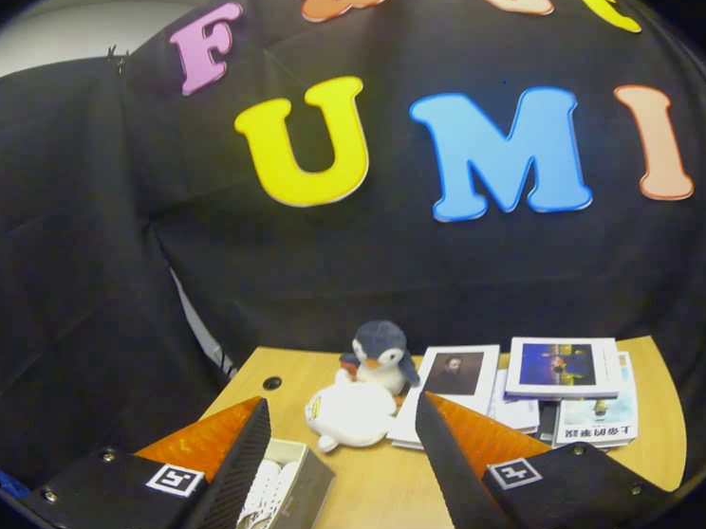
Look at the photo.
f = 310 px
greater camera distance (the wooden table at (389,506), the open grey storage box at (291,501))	the wooden table
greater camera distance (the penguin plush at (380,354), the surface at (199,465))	the penguin plush at (380,354)
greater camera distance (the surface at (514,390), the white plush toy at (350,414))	the white plush toy at (350,414)
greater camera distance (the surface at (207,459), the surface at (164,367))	the surface at (164,367)
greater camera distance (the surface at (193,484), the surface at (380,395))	the surface at (380,395)
